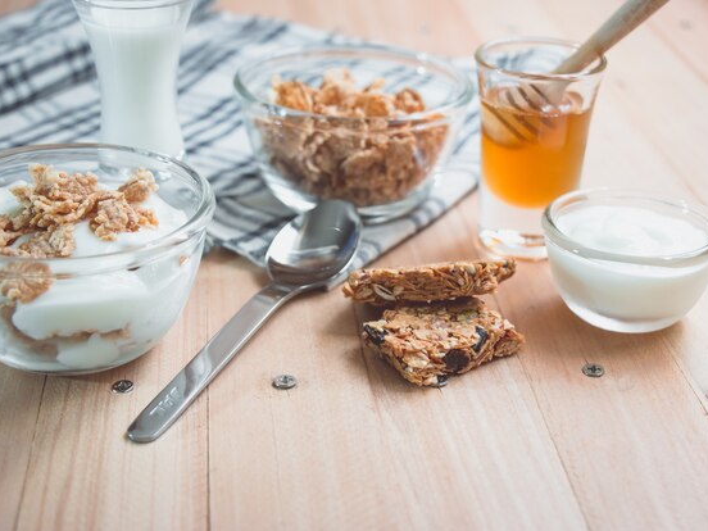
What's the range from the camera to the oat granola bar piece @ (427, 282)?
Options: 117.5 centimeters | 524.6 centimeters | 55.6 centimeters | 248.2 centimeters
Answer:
55.6 centimeters
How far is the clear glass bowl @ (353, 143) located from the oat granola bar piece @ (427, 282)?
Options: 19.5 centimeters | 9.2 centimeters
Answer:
9.2 centimeters
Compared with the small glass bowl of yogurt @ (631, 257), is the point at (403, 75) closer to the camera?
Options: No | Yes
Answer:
No
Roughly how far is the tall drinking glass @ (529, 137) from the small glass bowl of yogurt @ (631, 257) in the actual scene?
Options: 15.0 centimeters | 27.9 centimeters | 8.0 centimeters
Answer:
8.0 centimeters
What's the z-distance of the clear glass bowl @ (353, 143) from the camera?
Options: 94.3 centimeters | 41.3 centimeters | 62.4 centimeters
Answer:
62.4 centimeters
